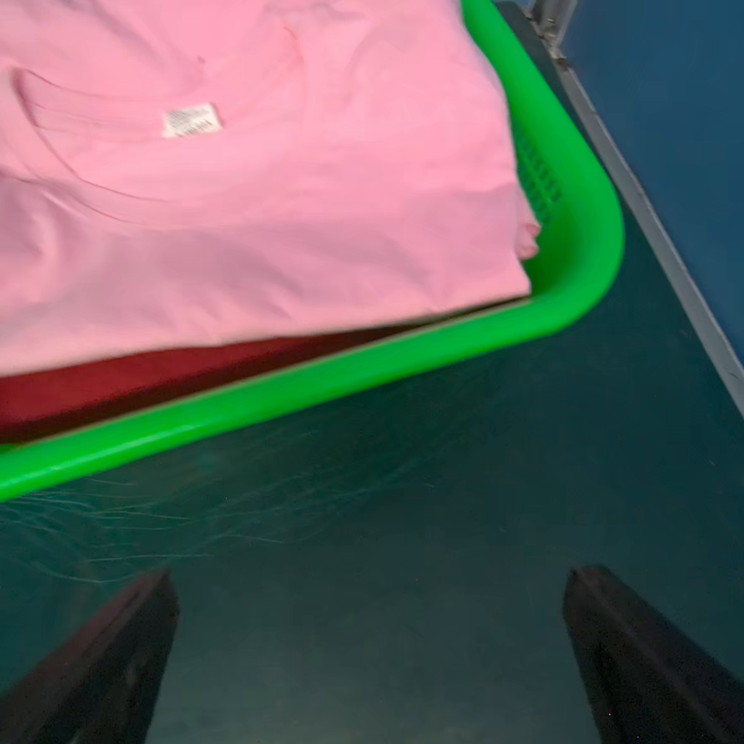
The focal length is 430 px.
Based on this wrist cam shot, is the light pink t-shirt at x=216, y=216 left of where the TCP is now?
Options: No | Yes
Yes
Based on this wrist cam shot, is the dark red t-shirt at x=71, y=399 left of where the TCP is now?
Options: Yes | No
Yes
Based on this wrist cam shot, is the green basket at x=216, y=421 left of where the TCP is now?
Options: No | Yes
Yes
What distance along the pointing axis separates the jaws from the light pink t-shirt at x=216, y=216?
Options: 41.3cm | 9.8cm | 4.8cm | 20.1cm
20.1cm
How should the TCP move vertically in its camera image, up or down, to point straight at the light pink t-shirt at x=216, y=216?
Options: down | up
up
